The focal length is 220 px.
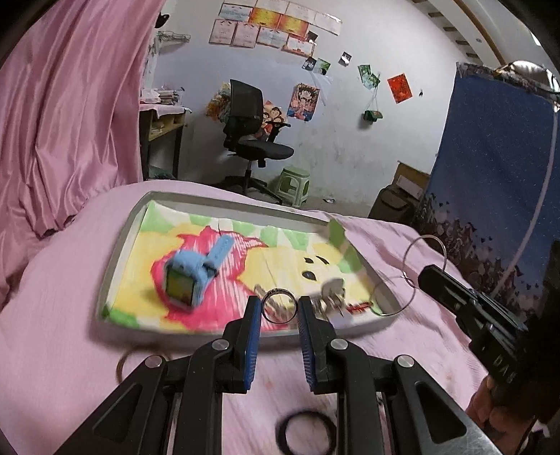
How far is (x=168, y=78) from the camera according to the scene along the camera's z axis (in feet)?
4.64

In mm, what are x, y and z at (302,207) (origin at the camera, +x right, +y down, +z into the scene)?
(216, -190, 2090)

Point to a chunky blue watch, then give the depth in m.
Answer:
(191,276), 0.170 m

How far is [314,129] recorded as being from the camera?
2.01 meters

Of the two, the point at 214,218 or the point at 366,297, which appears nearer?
the point at 366,297

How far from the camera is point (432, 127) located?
2264 mm

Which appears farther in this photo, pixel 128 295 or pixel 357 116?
pixel 357 116

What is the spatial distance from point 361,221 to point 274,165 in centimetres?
159.2

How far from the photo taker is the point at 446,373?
0.18 metres

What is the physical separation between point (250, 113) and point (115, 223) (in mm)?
1572

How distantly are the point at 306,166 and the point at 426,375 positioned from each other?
2.26 m

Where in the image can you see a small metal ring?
(279, 305)

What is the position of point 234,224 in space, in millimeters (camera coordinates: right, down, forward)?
(-75, -5, 363)

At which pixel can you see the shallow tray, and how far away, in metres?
(116, 255), 0.180 metres

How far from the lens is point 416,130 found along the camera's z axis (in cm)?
224.1

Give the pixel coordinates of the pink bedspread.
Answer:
(60, 320)

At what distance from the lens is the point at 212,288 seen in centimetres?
22.8

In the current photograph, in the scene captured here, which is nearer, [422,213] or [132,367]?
[132,367]

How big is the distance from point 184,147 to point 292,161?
1.05 metres

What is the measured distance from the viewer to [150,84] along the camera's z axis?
1320 millimetres

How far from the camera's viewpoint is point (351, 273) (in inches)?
13.69
